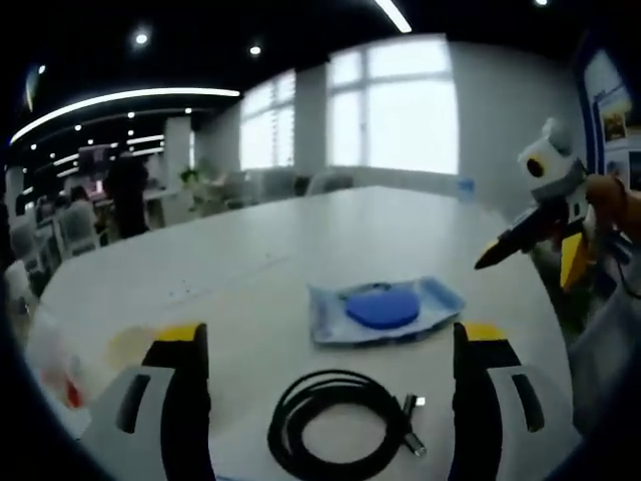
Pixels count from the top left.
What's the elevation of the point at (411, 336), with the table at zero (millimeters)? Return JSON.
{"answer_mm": 0}
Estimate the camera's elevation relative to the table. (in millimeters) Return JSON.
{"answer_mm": 192}
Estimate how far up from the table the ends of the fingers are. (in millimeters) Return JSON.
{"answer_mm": 105}
